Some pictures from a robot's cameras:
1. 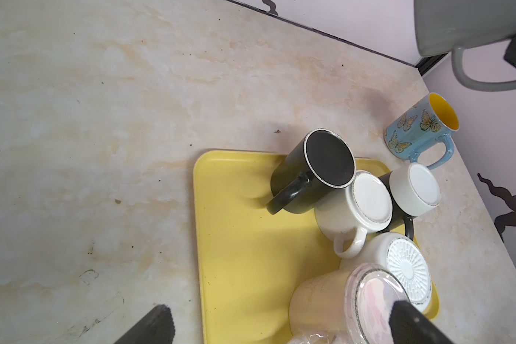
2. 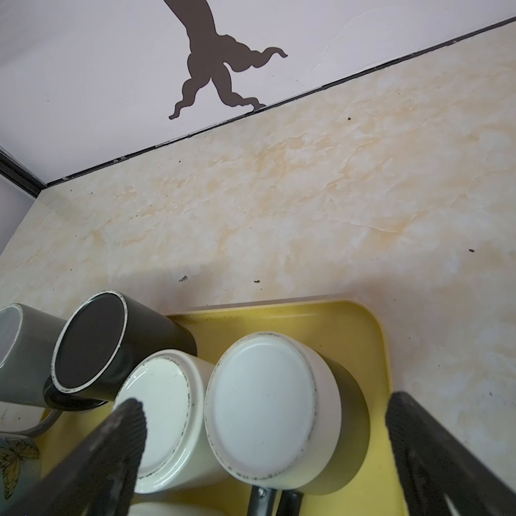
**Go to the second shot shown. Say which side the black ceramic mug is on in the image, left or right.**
left

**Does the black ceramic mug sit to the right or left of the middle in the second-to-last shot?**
right

